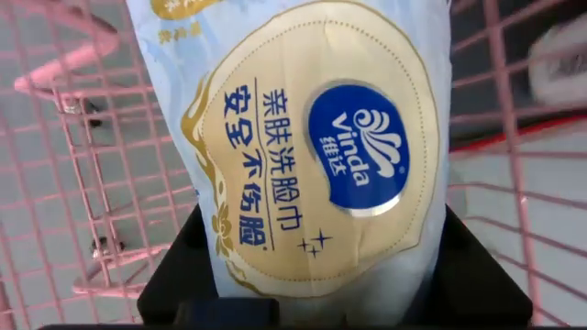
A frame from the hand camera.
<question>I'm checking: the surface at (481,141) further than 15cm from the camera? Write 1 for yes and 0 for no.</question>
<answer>1</answer>
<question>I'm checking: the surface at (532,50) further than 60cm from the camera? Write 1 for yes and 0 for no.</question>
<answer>0</answer>
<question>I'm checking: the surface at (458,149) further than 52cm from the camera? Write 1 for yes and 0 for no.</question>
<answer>0</answer>
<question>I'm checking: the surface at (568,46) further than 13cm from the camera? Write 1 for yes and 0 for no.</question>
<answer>1</answer>
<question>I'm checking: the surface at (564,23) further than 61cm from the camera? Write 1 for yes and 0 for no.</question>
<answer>0</answer>
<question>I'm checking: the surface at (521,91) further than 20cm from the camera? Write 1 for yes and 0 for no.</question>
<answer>1</answer>
